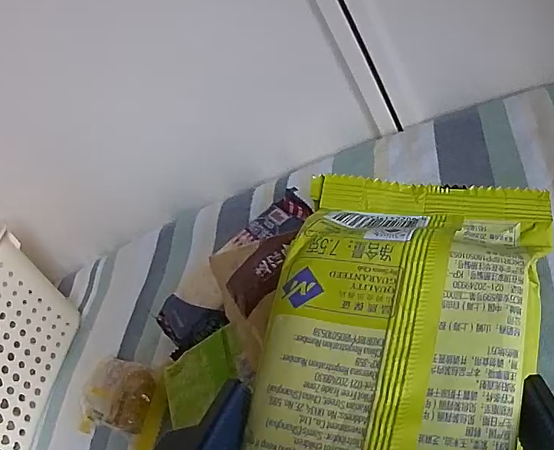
1. How far is the green packet seen at <393, 408> from where the picture was taken? Report lengths in centimeters. No need to be exact.
9
2. How far is point <244, 419> from where the picture was taken? Report lengths in centimeters. No need to be exact.
10
3. How far is point <183, 128> from where the picture was taken? Report lengths in centimeters. No need to be exact.
33
4. How far is point <361, 172> from where the picture was taken? Report lengths in centimeters. No need to be exact.
29
5. How far is point <536, 129> from where the picture was taken? Report lengths in centimeters. No need to be exact.
24
6. How far is point <105, 432> from where the picture was taken? Report lengths in centimeters. No need to be exact.
25
7. Looking at this photo, what's the depth of point <73, 321>? Report lengths in centimeters. No need to be exact.
34
8. How far apart are the green packet seen at <393, 408> and point <73, 321> in real space, point to point? Report lengths in centimeters. No need to be exact.
31
